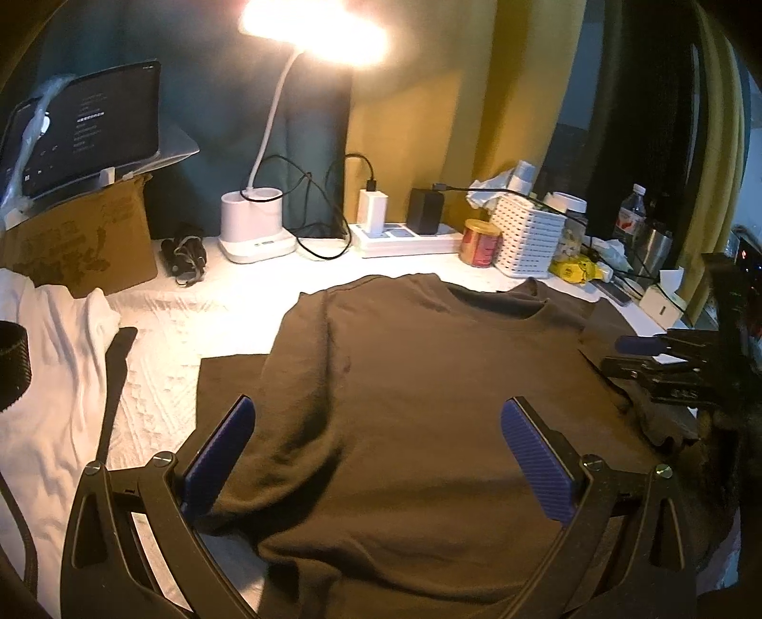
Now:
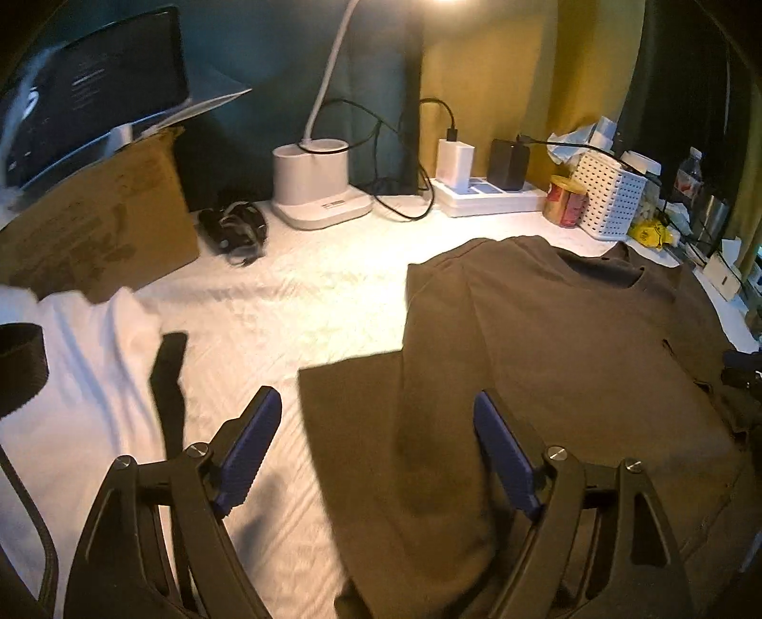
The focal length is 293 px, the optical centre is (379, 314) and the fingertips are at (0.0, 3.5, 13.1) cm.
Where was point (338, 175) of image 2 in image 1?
[272, 219]
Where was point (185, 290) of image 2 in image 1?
[141, 299]
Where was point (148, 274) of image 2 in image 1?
[117, 284]
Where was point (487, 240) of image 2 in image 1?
[381, 276]
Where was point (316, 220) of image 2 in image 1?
[247, 256]
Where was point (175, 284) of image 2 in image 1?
[134, 293]
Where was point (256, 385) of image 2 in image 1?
[174, 368]
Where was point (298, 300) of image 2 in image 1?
[216, 314]
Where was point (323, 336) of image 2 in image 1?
[226, 340]
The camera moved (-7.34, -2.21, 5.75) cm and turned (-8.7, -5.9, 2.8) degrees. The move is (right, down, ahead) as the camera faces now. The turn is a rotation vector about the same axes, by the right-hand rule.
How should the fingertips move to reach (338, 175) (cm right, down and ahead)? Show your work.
In image 1: (272, 219)
Lens distortion: too large to triangulate
Depth: about 30.8 cm
Right of the camera: about -4.7 cm
Down from the camera: about -16.0 cm
From the fingertips = (right, down, depth) - fingertips = (-4.7, -16.0, 30.8) - (0.0, 3.5, 13.1) = (-4.7, -19.5, 17.7) cm
Would the fingertips close on that exact spot? no
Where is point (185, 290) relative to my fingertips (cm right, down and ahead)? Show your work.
In image 1: (141, 299)
Lens distortion: too large to triangulate
Depth: about 20.3 cm
Right of the camera: about -16.0 cm
Down from the camera: about -2.0 cm
From the fingertips = (right, down, depth) - fingertips = (-16.0, -2.0, 20.3) - (0.0, 3.5, 13.1) = (-16.0, -5.5, 7.2) cm
Would the fingertips close on that exact spot? no
